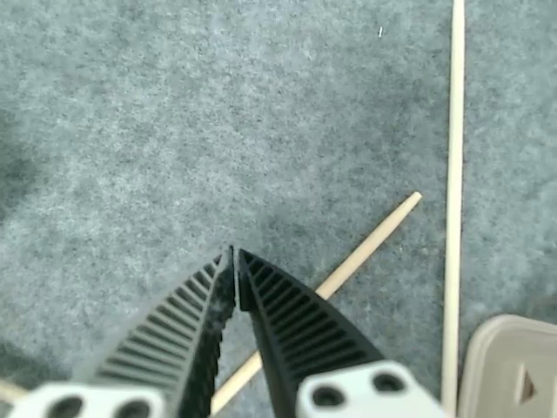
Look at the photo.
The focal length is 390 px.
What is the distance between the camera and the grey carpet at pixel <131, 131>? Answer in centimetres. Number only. 15.7
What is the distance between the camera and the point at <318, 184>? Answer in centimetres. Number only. 16.4
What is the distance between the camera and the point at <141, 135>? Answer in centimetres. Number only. 15.7
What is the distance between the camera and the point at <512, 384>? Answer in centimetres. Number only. 14.1
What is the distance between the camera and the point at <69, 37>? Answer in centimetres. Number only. 15.8
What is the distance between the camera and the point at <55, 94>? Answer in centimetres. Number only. 15.5
